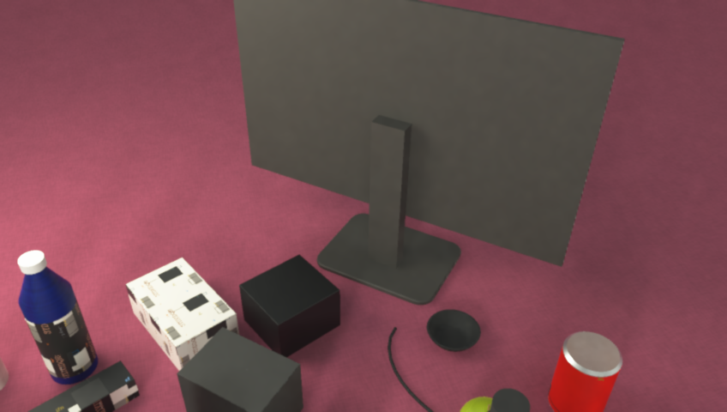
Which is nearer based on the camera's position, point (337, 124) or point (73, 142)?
point (337, 124)

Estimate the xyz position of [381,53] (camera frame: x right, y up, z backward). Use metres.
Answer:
(0.025, 0.217, -0.887)

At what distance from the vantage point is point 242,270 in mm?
1072

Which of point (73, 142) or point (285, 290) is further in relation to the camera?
point (73, 142)

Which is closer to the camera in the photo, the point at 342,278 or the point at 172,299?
the point at 172,299

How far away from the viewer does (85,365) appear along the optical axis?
877 millimetres

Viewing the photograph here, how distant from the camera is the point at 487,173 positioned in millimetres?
909

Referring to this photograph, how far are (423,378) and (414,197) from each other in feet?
0.920

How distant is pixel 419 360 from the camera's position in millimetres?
923

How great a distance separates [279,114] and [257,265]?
0.263 metres

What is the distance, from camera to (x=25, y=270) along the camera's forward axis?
2.536ft

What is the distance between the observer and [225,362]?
0.797 m

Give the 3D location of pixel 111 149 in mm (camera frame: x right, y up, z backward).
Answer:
(-559, 125, -1382)

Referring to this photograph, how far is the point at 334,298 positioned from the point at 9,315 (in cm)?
51.9

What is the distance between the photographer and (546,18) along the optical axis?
2086 millimetres

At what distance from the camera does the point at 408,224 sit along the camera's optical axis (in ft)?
3.879

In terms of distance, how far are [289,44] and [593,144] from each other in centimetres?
47.0
